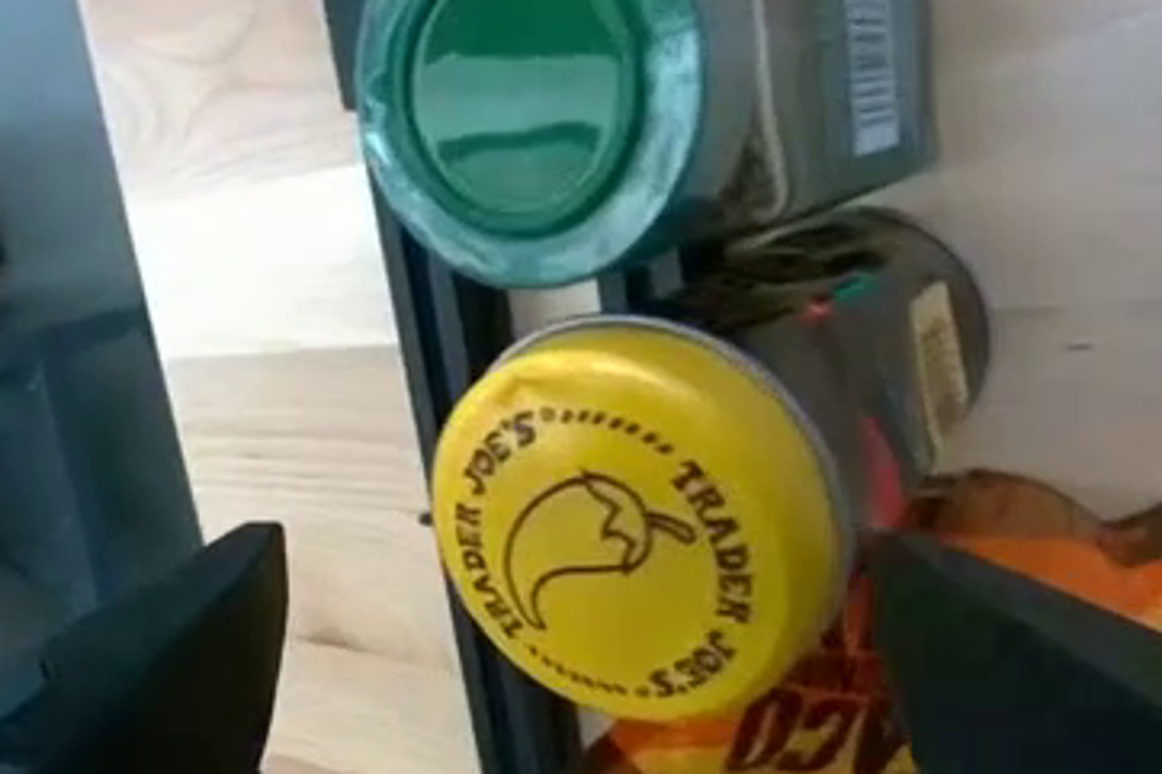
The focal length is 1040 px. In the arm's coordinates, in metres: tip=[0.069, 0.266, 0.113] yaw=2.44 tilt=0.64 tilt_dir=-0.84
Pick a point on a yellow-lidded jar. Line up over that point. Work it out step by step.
Yellow-lidded jar: pixel (637, 521)
Spot straight below the gripper: (594, 551)
Offset right in the image ≈ 0.005 m
Offset up in the image ≈ 0.005 m
Image right, in the arm's axes = (cos(yaw), sin(yaw)) = (cos(2.44), sin(2.44)) = (-0.764, 0.645)
Image up, in the arm's axes = (-sin(yaw), cos(yaw)) = (-0.645, -0.764)
Move = offset right · image right + offset up · image up = 0.005 · (-0.764, 0.645) + 0.005 · (-0.645, -0.764) = (-0.007, -0.001) m
New position = tip + move = (0.069, 0.266) + (-0.007, -0.001) = (0.062, 0.265) m
Distance to move = √((-0.007)² + (-0.001)²) = 0.007 m
Lined up already (within 0.02 m)? 0.007 < 0.02, so yes
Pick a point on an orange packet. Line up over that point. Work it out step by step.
Orange packet: pixel (884, 769)
Spot straight below the gripper: (594, 551)
Offset right in the image ≈ 0.026 m
Offset up in the image ≈ -0.036 m
Image right, in the arm's axes = (cos(yaw), sin(yaw)) = (cos(2.44), sin(2.44)) = (-0.764, 0.645)
Image up, in the arm's axes = (-sin(yaw), cos(yaw)) = (-0.645, -0.764)
Move = offset right · image right + offset up · image up = 0.026 · (-0.764, 0.645) + (-0.036) · (-0.645, -0.764) = (0.003, 0.044) m
New position = tip + move = (0.069, 0.266) + (0.003, 0.044) = (0.072, 0.310) m
Distance to move = √(0.003² + 0.044²) = 0.044 m
Lined up already (within 0.02 m)? 0.044 ≥ 0.02, so no
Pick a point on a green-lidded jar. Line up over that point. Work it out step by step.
Green-lidded jar: pixel (528, 81)
Spot straight below the gripper: (594, 551)
Offset right in the image ≈ -0.010 m
Offset up in the image ≈ 0.051 m
Image right, in the arm's axes = (cos(yaw), sin(yaw)) = (cos(2.44), sin(2.44)) = (-0.764, 0.645)
Image up, in the arm's axes = (-sin(yaw), cos(yaw)) = (-0.645, -0.764)
Move = offset right · image right + offset up · image up = -0.010 · (-0.764, 0.645) + 0.051 · (-0.645, -0.764) = (-0.025, -0.045) m
New position = tip + move = (0.069, 0.266) + (-0.025, -0.045) = (0.044, 0.221) m
Distance to move = √((-0.025)² + (-0.045)²) = 0.051 m
Lined up already (within 0.02 m)? 0.051 ≥ 0.02, so no
